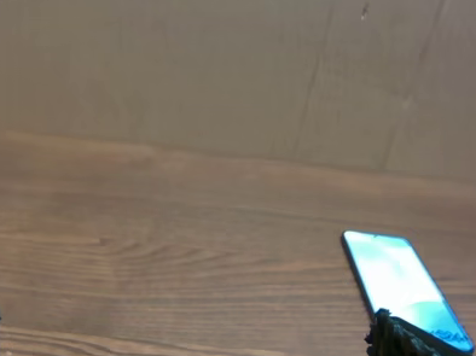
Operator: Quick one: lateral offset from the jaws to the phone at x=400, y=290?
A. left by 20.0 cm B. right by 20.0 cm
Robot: B. right by 20.0 cm
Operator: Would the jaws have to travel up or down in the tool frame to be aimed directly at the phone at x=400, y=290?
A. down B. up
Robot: A. down
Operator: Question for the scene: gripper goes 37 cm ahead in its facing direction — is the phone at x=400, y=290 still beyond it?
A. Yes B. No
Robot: B. No
